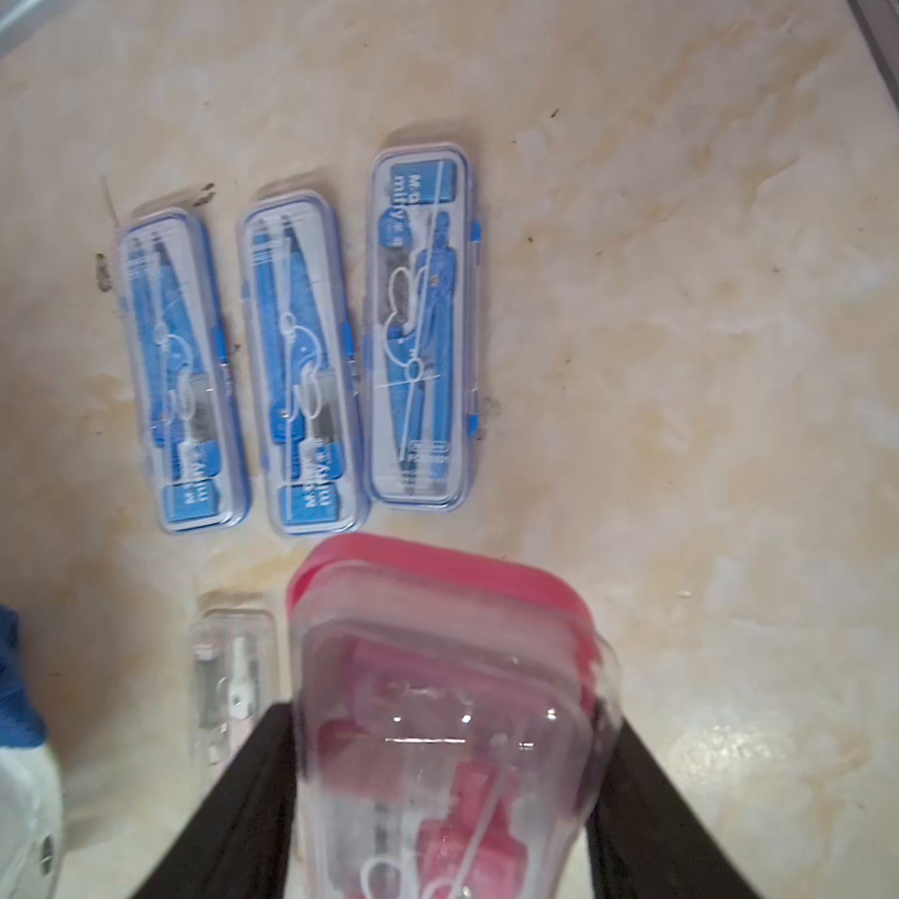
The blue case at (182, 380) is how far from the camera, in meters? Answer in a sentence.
The blue case at (182, 380) sits 0.285 meters from the camera.
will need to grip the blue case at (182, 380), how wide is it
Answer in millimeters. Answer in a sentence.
Measured across, the blue case at (182, 380) comes to 52 millimeters.
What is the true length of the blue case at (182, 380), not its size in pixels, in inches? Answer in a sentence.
The actual length of the blue case at (182, 380) is close to 6.4 inches.
